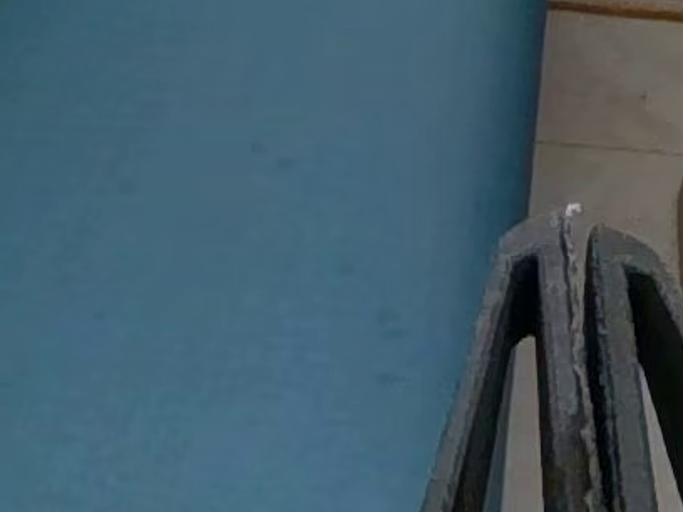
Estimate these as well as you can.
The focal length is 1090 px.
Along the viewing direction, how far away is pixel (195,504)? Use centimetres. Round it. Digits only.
61
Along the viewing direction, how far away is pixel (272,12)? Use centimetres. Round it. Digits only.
92
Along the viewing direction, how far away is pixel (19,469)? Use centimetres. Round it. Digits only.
63
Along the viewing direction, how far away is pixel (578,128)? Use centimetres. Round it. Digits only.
154
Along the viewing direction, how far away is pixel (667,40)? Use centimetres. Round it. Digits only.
167
